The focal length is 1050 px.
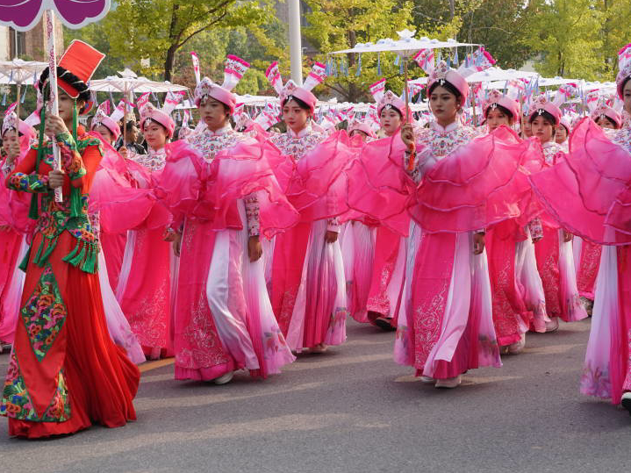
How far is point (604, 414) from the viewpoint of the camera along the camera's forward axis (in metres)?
5.84

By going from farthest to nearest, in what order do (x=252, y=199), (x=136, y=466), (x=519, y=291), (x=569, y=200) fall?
(x=519, y=291) > (x=252, y=199) > (x=569, y=200) > (x=136, y=466)

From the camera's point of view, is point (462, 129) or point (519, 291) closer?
point (462, 129)

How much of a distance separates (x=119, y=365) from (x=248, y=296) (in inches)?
56.1

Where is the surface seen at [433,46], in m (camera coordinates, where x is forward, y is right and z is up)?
(6.47, 0.74, 1.18)

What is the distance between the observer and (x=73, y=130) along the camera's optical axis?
5.81m

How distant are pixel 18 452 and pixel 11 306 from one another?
3388 millimetres

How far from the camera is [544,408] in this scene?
608 cm

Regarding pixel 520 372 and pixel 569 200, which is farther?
pixel 520 372

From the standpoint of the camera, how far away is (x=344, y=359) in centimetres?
794

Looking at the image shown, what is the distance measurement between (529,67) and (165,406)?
157 ft

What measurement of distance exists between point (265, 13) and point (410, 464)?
11446mm

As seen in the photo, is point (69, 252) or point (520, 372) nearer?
point (69, 252)

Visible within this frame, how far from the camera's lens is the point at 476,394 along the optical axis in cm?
652

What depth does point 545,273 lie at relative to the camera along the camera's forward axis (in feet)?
30.3

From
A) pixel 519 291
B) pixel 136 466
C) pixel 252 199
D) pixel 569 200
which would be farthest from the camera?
pixel 519 291

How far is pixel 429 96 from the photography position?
667 cm

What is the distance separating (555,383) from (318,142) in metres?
2.77

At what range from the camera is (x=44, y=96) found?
588cm

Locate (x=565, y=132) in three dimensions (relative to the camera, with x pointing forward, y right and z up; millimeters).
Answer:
(9906, 2372, 991)

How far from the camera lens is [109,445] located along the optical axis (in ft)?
17.8

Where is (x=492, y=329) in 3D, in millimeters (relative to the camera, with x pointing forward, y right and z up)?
(6664, 1126, -590)

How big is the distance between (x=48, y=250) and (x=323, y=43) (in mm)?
17329
